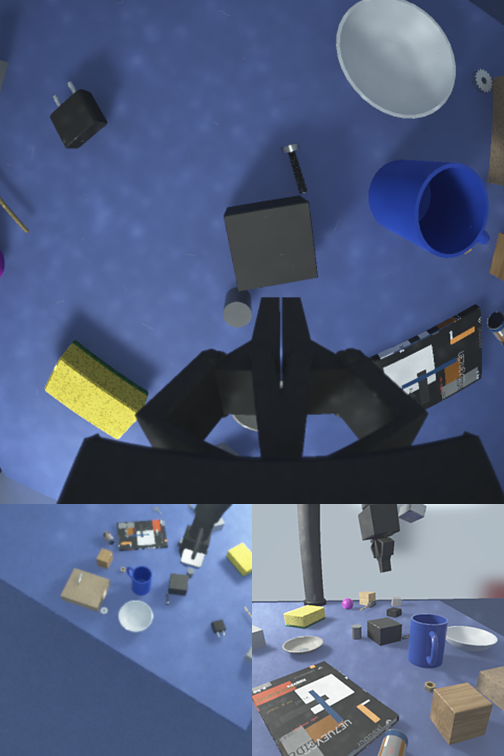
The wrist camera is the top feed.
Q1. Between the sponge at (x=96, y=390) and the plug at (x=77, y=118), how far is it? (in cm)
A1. 26.5 cm

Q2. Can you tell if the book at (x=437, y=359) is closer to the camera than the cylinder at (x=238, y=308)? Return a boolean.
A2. false

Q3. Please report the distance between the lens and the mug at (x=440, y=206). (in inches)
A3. 9.9 in

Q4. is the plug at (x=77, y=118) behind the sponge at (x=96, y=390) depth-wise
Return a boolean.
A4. false

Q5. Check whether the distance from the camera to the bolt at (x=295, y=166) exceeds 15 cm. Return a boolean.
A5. true

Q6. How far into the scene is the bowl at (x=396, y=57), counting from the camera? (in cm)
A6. 23.0 cm

